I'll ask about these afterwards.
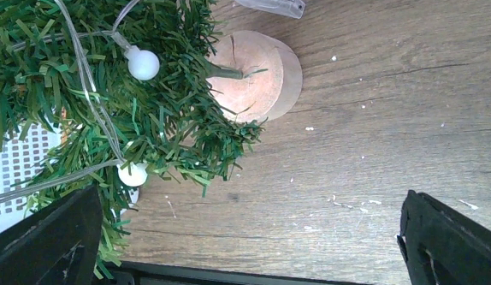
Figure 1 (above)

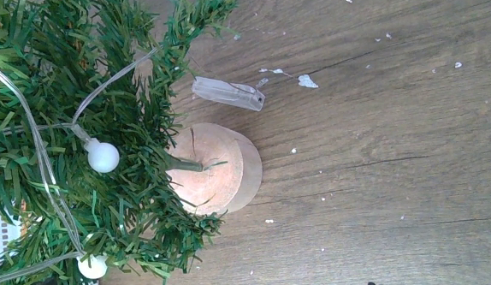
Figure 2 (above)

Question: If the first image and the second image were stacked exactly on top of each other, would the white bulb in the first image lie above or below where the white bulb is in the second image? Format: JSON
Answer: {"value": "above"}

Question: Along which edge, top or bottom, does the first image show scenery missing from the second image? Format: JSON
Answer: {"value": "bottom"}

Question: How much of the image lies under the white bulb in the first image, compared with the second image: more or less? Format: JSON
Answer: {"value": "more"}

